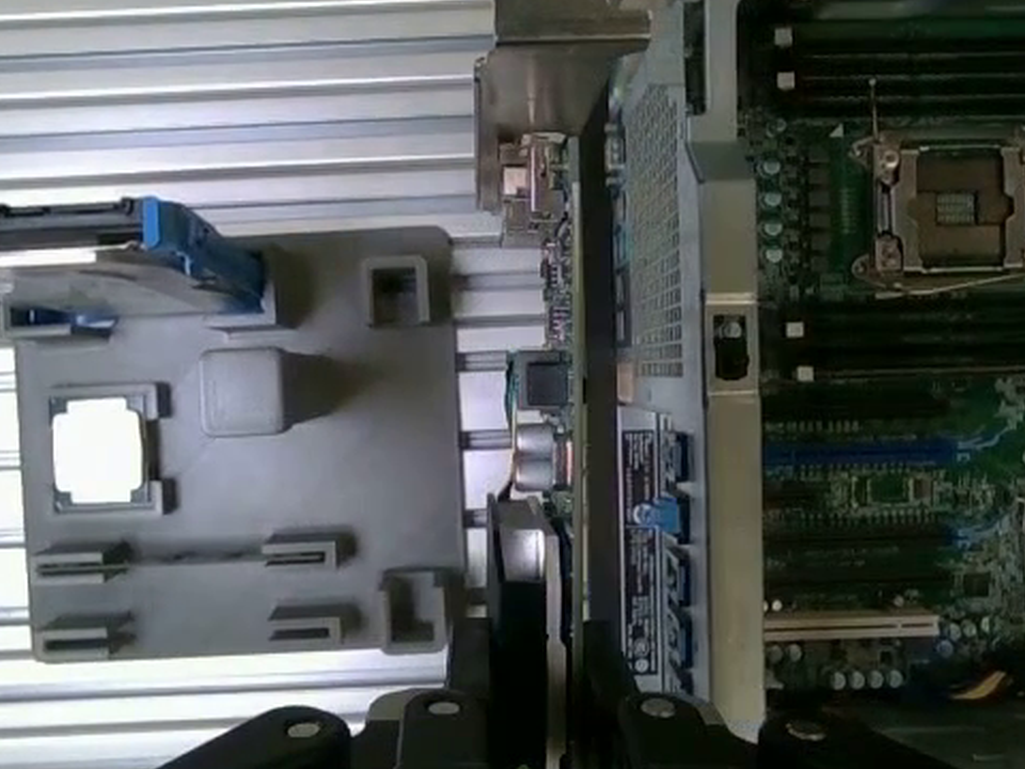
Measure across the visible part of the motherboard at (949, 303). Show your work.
True span ~ 31.6 cm
Endpoints: (949, 22), (949, 693)
Apparent span = 693 - 22 = 671 px
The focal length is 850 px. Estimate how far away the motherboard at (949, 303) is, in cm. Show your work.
Depth = focal length * true span / apparent span = 850 * 31.6 / 671 = 40.0 cm
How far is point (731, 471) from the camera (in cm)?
25.3
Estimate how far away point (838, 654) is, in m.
0.404
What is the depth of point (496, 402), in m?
0.423
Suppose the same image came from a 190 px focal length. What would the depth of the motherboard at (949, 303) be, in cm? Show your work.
Depth = focal length * true span / apparent span = 190 * 31.6 / 671 = 8.9 cm
